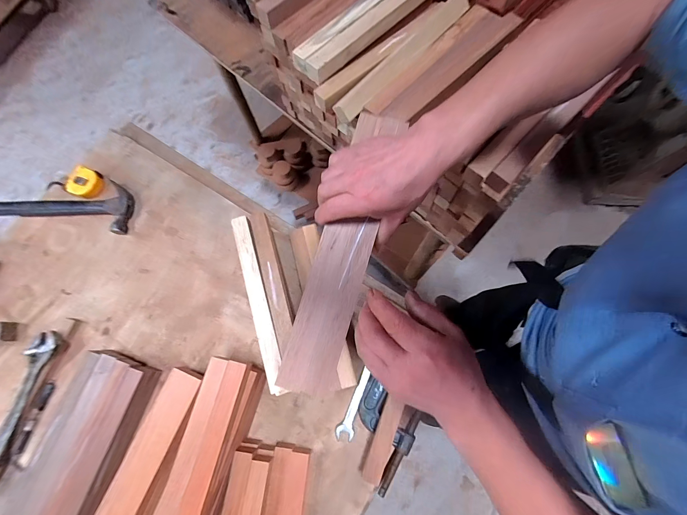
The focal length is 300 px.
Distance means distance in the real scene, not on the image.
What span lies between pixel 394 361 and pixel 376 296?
60 mm

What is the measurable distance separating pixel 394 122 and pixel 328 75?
239 millimetres

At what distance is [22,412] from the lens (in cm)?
54.8

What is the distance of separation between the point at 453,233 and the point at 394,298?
17.8 cm

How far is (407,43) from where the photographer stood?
1.764ft

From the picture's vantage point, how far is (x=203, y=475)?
43.5 cm

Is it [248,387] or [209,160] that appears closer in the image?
[248,387]

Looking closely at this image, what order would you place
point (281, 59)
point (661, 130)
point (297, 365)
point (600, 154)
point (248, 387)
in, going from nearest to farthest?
1. point (297, 365)
2. point (248, 387)
3. point (281, 59)
4. point (661, 130)
5. point (600, 154)

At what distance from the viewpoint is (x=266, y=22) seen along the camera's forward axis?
51.4 centimetres

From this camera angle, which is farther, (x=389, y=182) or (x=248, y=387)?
(x=248, y=387)

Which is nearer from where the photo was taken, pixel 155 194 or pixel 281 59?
pixel 281 59

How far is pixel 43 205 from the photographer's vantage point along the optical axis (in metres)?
0.68

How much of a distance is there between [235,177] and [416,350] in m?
1.50

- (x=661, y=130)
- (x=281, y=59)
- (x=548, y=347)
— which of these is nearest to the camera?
(x=548, y=347)

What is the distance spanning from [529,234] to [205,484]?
1529 mm

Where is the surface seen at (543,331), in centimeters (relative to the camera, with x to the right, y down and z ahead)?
(25.9, 9.6, 38.3)

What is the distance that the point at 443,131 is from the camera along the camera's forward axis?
0.962ft

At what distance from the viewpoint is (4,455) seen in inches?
20.84

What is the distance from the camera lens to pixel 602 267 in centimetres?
28.7

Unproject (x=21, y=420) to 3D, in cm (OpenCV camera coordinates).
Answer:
(-59.4, 30.1, 54.7)

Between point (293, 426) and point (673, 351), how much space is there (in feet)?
1.73

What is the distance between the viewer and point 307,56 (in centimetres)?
49.7

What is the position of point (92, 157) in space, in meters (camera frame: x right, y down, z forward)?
(-0.620, -0.248, 0.732)
